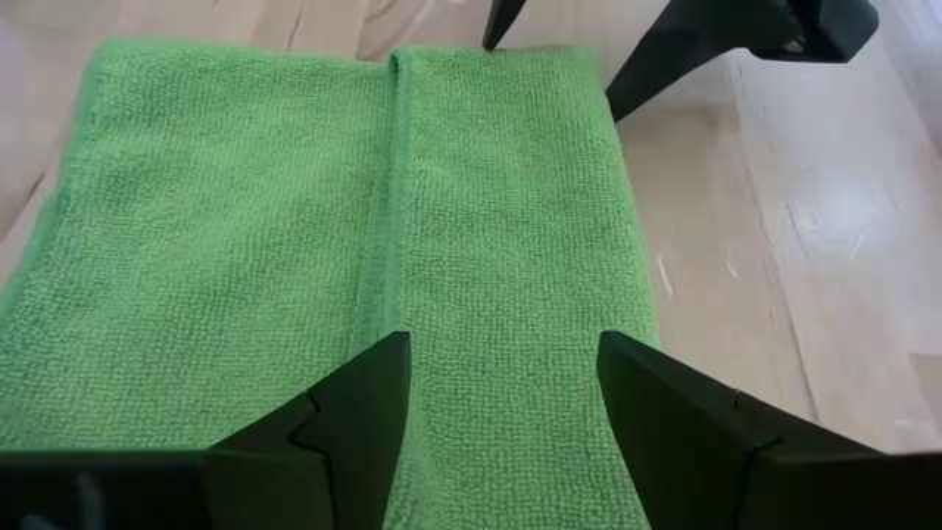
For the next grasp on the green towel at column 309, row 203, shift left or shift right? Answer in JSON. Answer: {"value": "left"}
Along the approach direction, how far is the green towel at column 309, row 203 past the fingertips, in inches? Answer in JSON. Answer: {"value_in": 3.1}
